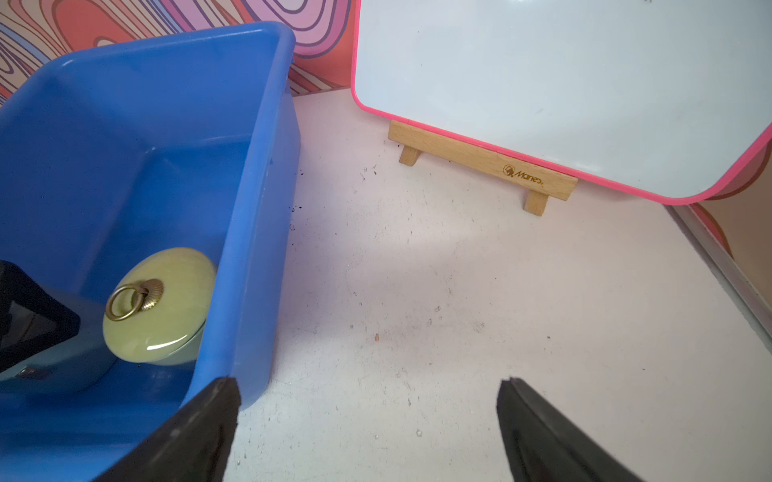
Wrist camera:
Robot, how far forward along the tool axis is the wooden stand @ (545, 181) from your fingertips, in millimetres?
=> approximately 190 millimetres
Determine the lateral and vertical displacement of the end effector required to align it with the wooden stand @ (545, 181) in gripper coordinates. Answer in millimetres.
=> right 161 millimetres, then up 20 millimetres
